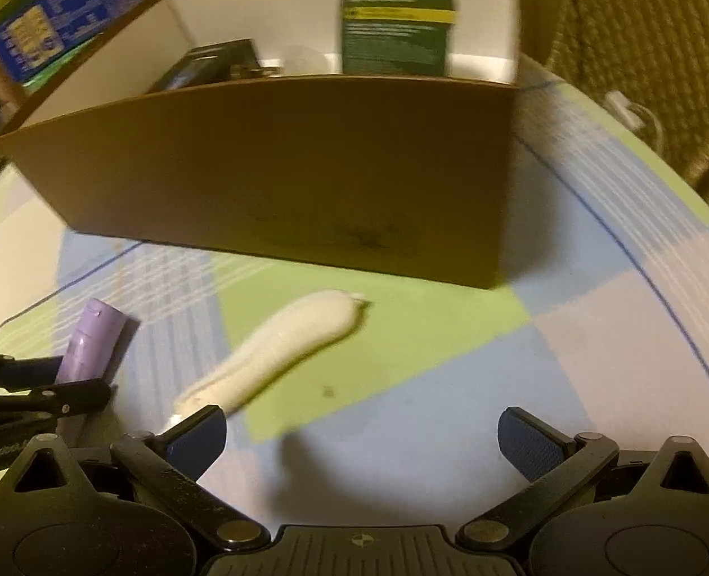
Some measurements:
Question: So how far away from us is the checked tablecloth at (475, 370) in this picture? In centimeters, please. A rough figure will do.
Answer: 19 cm

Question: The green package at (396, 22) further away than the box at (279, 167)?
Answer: yes

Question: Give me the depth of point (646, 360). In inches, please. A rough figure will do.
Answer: 7 in

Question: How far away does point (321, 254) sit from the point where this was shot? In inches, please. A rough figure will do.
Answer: 9 in

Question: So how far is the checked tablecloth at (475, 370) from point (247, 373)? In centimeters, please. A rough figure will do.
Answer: 11 cm

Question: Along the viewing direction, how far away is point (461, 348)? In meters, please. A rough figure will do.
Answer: 0.19 m

